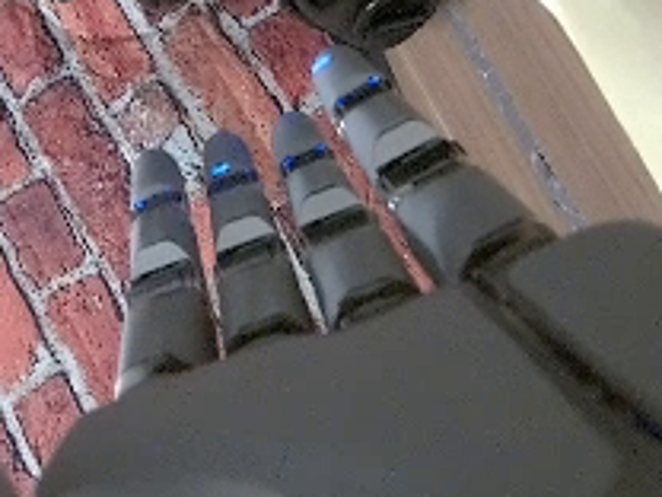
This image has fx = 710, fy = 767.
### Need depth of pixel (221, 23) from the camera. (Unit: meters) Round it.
Depth: 0.62 meters.

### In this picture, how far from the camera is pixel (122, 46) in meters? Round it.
I'd say 0.61 meters.

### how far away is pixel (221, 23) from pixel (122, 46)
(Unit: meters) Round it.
It comes to 0.09 meters.

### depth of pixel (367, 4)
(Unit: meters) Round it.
Looks like 0.30 meters.

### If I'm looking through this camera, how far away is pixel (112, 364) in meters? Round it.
About 0.60 meters.

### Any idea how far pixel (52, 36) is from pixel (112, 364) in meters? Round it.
I'd say 0.28 meters.

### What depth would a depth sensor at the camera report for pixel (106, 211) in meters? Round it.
0.61 meters from the camera.

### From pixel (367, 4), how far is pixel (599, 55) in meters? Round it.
Around 0.09 meters, point to point.

